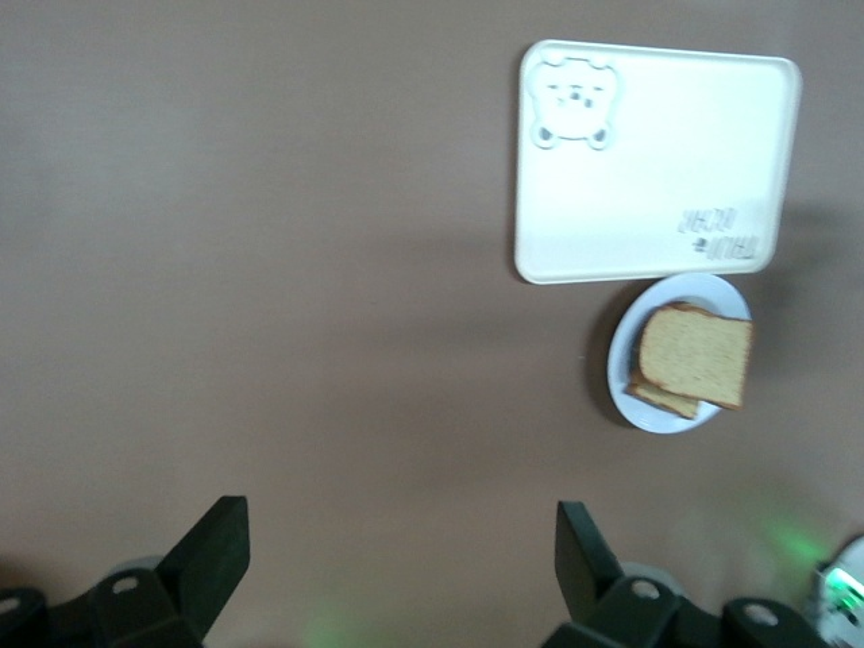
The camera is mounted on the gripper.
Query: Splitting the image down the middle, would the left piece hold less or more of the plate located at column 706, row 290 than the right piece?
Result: less
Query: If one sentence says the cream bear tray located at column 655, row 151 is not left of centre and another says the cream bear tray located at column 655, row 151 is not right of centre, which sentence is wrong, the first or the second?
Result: the second
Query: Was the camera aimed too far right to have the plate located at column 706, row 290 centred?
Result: no
